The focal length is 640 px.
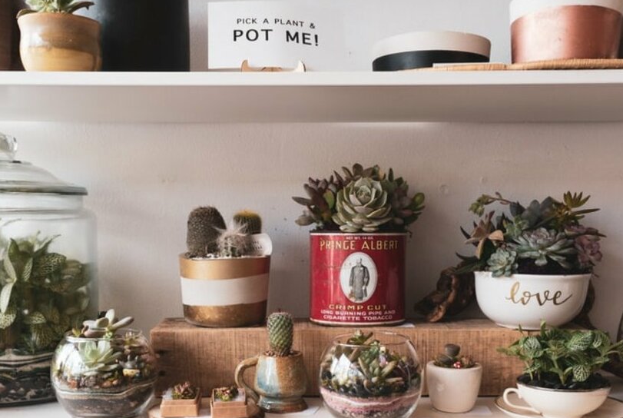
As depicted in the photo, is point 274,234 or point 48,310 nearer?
point 48,310

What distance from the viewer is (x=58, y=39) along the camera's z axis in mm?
656

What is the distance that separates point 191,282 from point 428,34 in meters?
0.39

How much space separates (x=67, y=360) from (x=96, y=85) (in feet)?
0.92

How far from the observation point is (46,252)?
740 mm

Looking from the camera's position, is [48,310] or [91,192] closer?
[48,310]

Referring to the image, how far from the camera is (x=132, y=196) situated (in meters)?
0.88

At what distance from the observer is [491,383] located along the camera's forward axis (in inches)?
29.5

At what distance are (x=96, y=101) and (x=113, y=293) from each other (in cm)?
28

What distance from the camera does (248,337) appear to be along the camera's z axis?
29.1 inches

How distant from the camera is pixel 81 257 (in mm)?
800

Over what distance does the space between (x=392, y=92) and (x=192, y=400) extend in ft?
1.25

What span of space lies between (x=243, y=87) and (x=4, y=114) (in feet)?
1.20

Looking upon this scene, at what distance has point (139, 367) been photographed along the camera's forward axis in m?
0.66

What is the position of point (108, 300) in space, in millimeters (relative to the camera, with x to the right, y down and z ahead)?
(-277, 125, 879)

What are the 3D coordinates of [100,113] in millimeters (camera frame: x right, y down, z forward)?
(-263, -119, 800)

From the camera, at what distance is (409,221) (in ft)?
2.55

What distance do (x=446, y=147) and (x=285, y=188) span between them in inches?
8.9

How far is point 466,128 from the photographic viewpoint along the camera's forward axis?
87 centimetres

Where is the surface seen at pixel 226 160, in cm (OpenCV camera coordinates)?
(-12, -7, 87)

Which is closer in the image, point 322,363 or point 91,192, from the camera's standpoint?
point 322,363
